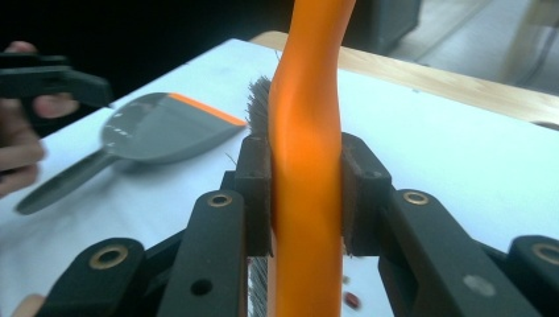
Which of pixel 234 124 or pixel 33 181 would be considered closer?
pixel 33 181

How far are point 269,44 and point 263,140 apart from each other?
55.3cm

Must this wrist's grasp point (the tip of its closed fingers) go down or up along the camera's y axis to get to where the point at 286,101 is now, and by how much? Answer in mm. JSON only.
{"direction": "up", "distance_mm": 24}

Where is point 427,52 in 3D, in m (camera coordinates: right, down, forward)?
(0.926, -0.663, 1.761)

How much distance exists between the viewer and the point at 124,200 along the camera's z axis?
0.329 meters

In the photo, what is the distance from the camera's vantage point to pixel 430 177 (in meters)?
0.285

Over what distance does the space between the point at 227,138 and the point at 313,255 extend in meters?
0.302

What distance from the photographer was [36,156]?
0.797 feet

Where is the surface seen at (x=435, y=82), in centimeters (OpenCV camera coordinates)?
(23.4, -11.4, 42.2)

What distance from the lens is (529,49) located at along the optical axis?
1.229m

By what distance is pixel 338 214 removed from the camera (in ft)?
0.284

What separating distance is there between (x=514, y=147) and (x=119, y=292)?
0.371 metres

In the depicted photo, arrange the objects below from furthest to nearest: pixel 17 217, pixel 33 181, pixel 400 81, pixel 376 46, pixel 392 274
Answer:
1. pixel 376 46
2. pixel 400 81
3. pixel 17 217
4. pixel 33 181
5. pixel 392 274

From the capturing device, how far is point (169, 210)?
307 mm

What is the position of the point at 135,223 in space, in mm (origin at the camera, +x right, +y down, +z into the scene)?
(-152, 68, 302)

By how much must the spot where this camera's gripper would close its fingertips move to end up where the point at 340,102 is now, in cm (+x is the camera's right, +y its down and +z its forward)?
(7.7, -8.7, 28.4)

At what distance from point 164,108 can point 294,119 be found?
42.0cm

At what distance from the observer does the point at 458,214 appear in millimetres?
252

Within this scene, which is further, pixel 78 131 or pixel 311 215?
pixel 78 131

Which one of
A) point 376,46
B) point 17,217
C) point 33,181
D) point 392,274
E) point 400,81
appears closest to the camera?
point 392,274

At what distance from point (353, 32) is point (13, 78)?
1575 mm

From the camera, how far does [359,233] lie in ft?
0.265

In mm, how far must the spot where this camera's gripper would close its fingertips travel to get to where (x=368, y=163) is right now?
35

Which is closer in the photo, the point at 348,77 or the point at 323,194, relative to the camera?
the point at 323,194

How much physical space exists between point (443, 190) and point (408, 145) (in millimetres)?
67

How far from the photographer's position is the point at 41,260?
286 mm

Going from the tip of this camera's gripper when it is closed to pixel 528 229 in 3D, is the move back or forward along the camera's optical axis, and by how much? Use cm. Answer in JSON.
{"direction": "forward", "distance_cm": 12.2}
